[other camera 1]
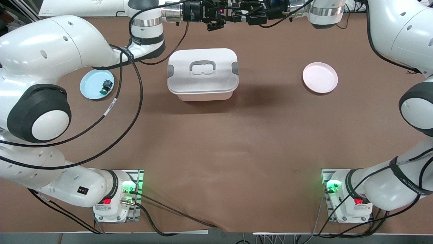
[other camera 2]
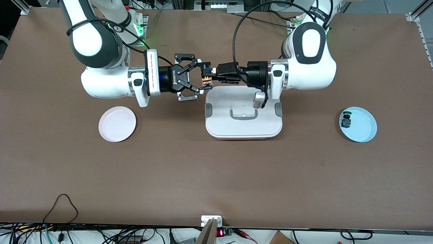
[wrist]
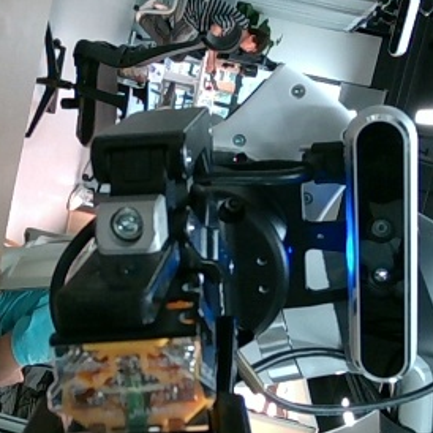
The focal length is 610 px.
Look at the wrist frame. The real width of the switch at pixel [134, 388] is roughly 2 cm.
